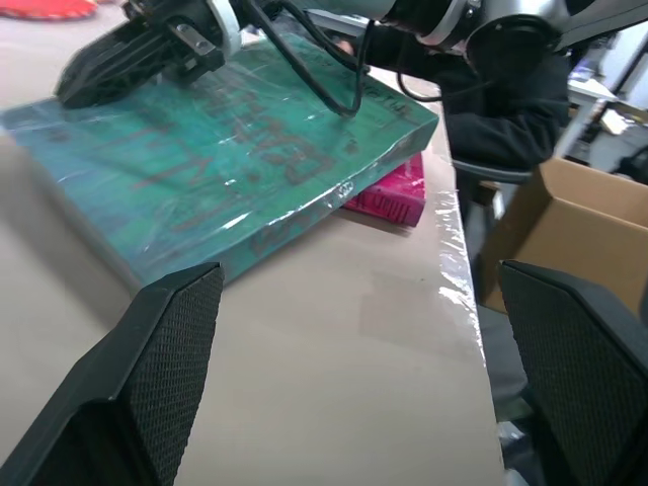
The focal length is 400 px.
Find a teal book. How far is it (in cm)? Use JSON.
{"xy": [176, 177], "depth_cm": 21.8}
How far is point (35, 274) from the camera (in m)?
0.187
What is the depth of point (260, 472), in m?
0.139
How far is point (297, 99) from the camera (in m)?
0.287
